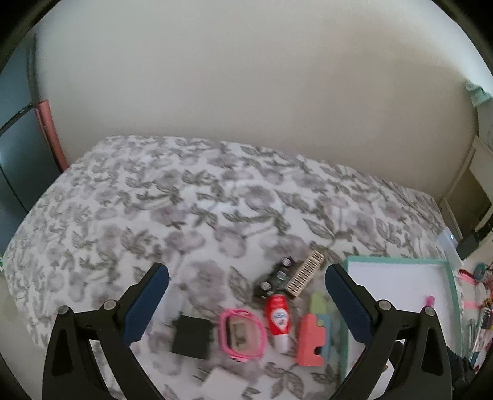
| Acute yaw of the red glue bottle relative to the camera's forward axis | 4° |
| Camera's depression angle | 45° |
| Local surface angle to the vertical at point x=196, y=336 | 86° |
